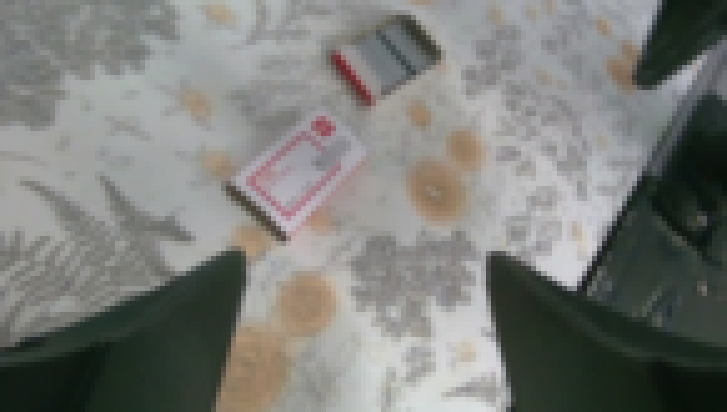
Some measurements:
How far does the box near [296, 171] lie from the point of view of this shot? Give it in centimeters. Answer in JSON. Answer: {"result_cm": 22.4}
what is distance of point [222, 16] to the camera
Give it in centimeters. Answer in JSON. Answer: {"result_cm": 25.5}
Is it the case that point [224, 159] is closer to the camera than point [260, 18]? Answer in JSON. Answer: {"result": true}
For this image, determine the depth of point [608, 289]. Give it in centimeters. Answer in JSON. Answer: {"result_cm": 29.7}
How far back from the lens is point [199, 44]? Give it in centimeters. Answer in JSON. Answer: {"result_cm": 24.3}
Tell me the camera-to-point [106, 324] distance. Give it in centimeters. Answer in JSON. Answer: {"result_cm": 8.6}
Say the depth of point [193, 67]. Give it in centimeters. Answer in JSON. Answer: {"result_cm": 23.7}
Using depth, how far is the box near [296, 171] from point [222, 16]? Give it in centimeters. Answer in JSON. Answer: {"result_cm": 10.6}
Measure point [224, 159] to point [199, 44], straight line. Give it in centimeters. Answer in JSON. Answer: {"result_cm": 7.0}
